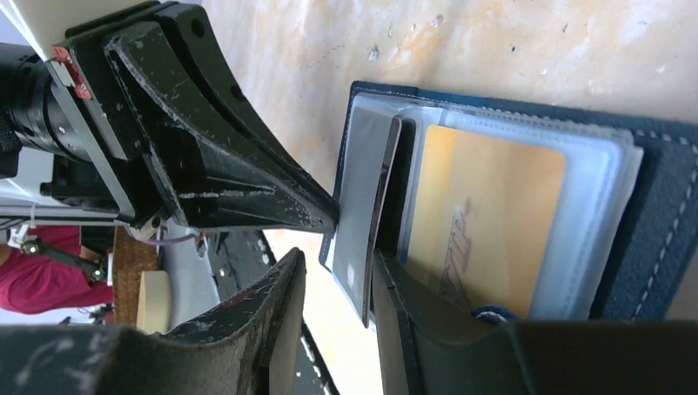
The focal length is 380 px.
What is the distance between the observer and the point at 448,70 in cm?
14.5

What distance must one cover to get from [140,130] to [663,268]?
0.607 ft

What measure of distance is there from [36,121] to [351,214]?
159 millimetres

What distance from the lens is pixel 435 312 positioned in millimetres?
82

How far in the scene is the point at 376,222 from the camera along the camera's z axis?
15.2 centimetres

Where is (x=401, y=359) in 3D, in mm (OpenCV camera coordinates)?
(11, 33, 76)

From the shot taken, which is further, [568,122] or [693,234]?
[568,122]

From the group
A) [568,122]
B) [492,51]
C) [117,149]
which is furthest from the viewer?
[117,149]

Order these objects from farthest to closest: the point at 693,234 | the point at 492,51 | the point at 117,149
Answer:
the point at 117,149 > the point at 492,51 > the point at 693,234

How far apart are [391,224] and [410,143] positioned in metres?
0.034

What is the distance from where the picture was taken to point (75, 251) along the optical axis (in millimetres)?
1095

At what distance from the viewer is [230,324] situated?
0.242 feet

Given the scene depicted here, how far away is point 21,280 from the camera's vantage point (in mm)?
1254

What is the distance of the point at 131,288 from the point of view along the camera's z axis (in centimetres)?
72.4

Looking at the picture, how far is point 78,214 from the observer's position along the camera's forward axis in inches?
26.87

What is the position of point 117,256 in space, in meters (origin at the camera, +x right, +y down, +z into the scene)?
(-0.459, 0.117, 0.741)

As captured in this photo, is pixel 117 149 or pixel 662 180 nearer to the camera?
pixel 662 180

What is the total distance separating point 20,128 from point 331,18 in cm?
17.7

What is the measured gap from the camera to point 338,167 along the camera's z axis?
8.17 inches

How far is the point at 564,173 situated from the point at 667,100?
2.8cm

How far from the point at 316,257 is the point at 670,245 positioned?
0.178 m

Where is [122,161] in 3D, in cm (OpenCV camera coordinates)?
(-10.5, -1.7, 17.3)

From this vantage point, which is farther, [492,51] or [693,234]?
[492,51]
